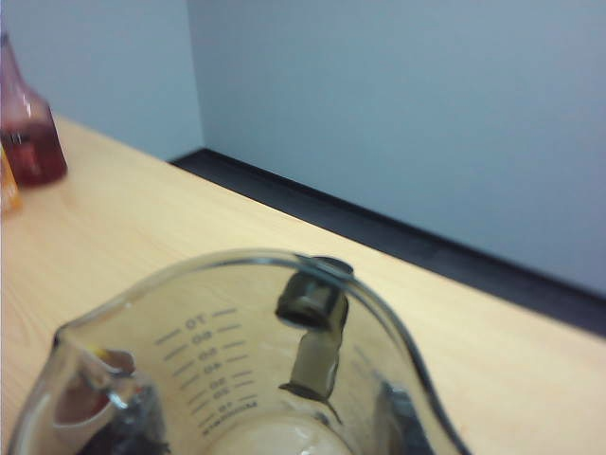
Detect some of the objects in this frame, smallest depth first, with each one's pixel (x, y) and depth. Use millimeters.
1. orange box: [10, 199]; 666 mm
2. red liquid bottle: [28, 136]; 702 mm

